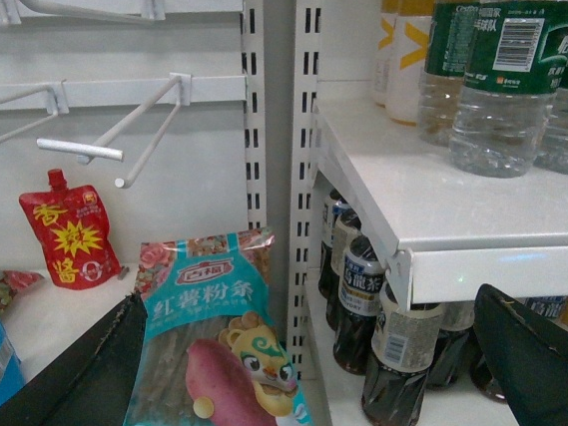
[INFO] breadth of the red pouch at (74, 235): 9 centimetres.
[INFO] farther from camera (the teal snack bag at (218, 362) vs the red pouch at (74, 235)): The red pouch.
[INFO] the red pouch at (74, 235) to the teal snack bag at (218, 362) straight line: 29 centimetres.
